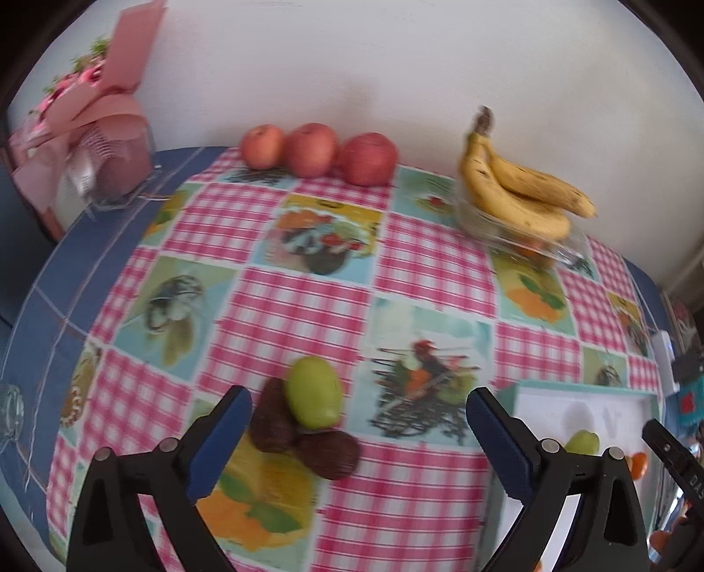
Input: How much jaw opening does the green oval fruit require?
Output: The green oval fruit: about 37 millimetres.
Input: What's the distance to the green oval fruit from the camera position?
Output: Close to 161 millimetres.
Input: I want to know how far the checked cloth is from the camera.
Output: It's about 237 millimetres away.
